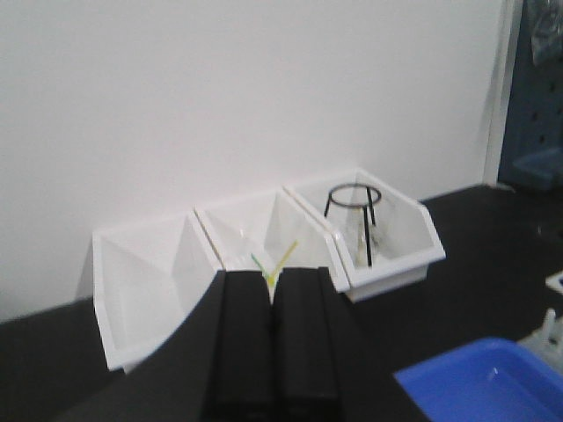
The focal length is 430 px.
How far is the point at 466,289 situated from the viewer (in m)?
0.647

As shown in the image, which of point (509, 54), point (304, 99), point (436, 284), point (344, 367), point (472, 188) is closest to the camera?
point (344, 367)

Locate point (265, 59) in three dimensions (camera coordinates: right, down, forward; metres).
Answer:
(-0.010, -0.203, 0.661)

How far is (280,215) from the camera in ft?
2.428

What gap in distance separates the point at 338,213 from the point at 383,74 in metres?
0.259

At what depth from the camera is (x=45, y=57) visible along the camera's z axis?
55.4 cm

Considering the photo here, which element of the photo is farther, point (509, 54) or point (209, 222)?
point (509, 54)

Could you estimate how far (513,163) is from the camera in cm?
90.2

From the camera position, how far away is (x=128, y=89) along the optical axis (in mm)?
606

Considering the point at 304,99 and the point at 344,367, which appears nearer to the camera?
the point at 344,367

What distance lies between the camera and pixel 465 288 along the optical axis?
649 mm

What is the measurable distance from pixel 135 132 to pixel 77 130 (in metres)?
0.076

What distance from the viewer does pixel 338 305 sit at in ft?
0.329

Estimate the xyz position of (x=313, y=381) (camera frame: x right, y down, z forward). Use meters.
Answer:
(0.007, 0.033, 0.076)

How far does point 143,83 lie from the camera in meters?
0.610

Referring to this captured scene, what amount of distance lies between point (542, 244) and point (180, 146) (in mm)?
615

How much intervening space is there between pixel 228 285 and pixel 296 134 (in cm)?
63.6

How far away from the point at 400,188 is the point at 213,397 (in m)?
0.844

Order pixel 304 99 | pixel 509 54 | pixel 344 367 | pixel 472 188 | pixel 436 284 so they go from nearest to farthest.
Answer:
pixel 344 367 < pixel 436 284 < pixel 304 99 < pixel 509 54 < pixel 472 188

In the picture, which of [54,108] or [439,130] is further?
[439,130]

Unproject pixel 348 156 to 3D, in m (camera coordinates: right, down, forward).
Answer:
(0.141, -0.065, 0.791)

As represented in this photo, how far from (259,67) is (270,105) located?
0.062 meters

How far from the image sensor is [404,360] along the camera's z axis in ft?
1.772
